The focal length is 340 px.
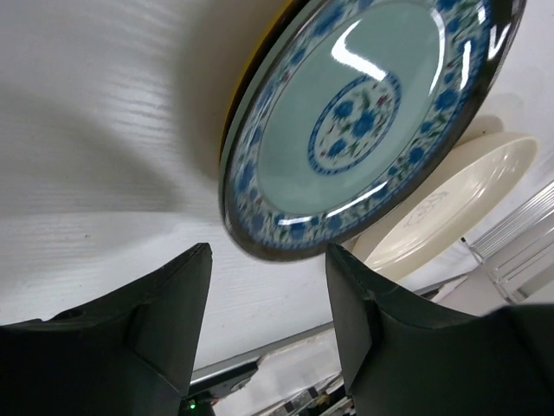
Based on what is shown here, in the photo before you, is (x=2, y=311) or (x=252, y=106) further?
(x=2, y=311)

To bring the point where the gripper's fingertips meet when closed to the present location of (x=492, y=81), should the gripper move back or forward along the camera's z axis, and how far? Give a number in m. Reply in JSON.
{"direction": "forward", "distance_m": 0.018}

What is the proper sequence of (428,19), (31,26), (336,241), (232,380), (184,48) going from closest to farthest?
(31,26)
(184,48)
(428,19)
(336,241)
(232,380)

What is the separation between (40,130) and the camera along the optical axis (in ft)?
0.309

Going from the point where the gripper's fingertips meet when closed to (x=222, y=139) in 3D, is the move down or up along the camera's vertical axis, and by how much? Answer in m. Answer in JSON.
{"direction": "up", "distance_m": 0.044}

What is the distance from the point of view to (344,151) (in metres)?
0.164

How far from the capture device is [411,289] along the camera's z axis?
0.642m

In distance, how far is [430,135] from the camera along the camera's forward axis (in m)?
0.190

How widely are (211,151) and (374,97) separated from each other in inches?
2.93

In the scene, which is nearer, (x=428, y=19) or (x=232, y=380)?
(x=428, y=19)

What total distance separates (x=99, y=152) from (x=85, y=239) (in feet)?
0.140

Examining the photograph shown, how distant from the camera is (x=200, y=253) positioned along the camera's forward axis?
0.421 ft

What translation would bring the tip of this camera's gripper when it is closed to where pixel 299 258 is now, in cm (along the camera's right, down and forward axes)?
(1.7, 0.9, 3.7)

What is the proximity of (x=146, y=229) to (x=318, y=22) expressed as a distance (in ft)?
0.344

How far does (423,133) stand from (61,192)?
0.175 meters

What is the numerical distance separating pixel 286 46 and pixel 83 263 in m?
0.119

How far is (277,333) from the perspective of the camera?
0.385 m

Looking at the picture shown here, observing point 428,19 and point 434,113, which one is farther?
point 434,113

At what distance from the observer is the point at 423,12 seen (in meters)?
0.124

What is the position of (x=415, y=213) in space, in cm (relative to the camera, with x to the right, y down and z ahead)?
(12.4, 0.1, 30.6)

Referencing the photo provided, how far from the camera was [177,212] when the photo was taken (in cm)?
14.9

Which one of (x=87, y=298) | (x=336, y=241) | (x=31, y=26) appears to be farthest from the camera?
(x=336, y=241)

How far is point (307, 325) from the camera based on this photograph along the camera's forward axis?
0.432 m

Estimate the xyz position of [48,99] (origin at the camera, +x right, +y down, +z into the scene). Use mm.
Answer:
(-62, -30, 90)

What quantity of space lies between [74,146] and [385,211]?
0.168 metres

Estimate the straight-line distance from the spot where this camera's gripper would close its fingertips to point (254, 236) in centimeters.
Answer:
1.0

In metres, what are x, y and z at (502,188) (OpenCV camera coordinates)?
(0.221, -0.024, 0.332)
